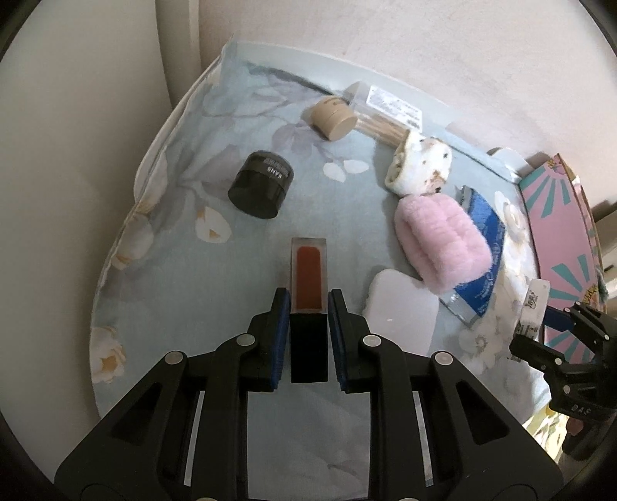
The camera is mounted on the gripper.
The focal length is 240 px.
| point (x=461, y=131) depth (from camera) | 248 millimetres |
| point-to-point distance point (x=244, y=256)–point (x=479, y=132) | 343 millimetres |
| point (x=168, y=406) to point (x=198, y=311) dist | 130 millimetres |
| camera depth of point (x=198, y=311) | 168 millimetres |
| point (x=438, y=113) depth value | 240 millimetres |
